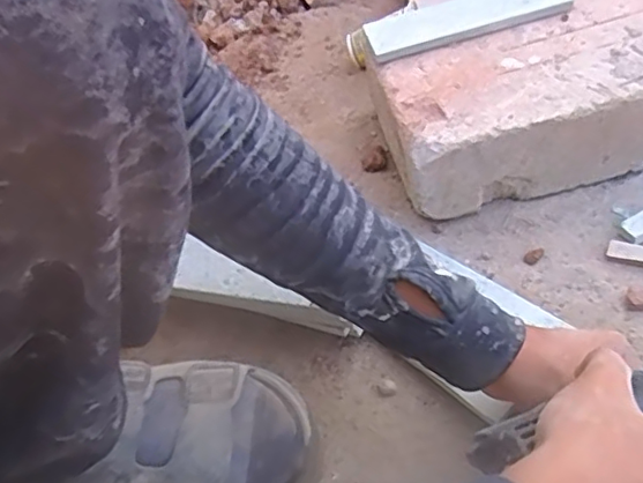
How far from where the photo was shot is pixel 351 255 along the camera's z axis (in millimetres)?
377

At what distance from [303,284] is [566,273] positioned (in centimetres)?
26.4

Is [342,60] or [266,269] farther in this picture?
[342,60]

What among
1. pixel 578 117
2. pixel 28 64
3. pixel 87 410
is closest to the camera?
pixel 28 64

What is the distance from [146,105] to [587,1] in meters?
0.562

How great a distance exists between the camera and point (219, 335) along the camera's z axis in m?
0.572

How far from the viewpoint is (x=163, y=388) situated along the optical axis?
0.486 m

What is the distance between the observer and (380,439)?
484 millimetres

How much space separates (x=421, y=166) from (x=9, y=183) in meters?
0.401

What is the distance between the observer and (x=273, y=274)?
0.389m

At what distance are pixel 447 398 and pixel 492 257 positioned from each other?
0.141 metres

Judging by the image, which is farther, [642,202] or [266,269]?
[642,202]

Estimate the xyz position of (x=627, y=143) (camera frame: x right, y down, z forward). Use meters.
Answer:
(0.277, -0.088, 0.561)

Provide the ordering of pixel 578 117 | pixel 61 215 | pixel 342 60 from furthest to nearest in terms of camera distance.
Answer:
pixel 342 60 → pixel 578 117 → pixel 61 215

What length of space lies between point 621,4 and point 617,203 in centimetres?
20.3

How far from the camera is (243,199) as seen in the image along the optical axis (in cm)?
36.7

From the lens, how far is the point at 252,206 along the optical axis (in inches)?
14.47

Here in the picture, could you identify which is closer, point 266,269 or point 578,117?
point 266,269

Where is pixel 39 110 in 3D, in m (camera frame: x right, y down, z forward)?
(-0.065, -0.031, 0.159)

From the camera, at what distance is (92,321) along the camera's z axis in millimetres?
237

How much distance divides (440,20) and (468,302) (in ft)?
1.118

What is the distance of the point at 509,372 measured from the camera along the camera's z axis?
38.4cm

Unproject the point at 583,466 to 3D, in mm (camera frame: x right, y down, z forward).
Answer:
(106, 91, 256)
